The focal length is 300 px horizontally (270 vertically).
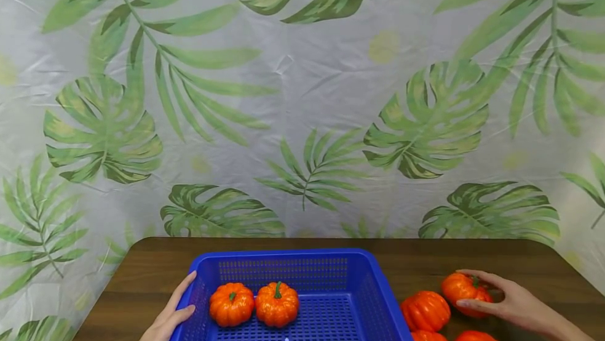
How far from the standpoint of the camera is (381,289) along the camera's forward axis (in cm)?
52.2

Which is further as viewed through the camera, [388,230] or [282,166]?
[388,230]

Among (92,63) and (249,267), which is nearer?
(92,63)

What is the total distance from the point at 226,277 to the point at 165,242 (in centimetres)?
24.0

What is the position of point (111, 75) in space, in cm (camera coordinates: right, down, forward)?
(-33.0, -18.2, 47.2)

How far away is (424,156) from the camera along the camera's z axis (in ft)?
2.064

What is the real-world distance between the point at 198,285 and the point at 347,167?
0.374 meters

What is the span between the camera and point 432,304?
53.1 centimetres

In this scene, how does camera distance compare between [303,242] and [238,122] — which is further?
[303,242]

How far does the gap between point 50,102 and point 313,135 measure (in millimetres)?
468

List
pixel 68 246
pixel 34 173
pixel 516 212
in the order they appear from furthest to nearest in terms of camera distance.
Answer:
1. pixel 516 212
2. pixel 68 246
3. pixel 34 173

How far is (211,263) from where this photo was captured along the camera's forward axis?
0.563m

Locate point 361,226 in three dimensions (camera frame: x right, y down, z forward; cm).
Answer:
(13.7, 14.7, 73.6)

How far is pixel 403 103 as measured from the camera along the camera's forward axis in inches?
21.87

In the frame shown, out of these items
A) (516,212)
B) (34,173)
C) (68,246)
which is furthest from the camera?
(516,212)

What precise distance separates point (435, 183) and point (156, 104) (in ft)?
1.933

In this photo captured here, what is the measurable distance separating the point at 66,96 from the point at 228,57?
0.991 ft

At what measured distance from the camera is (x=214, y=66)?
0.483 metres

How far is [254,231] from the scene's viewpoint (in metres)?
0.738

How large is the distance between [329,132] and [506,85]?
0.980 feet

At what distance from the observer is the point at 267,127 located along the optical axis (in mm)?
555

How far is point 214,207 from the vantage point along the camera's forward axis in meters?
0.680

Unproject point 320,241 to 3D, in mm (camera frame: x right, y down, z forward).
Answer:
(40, 193, 745)
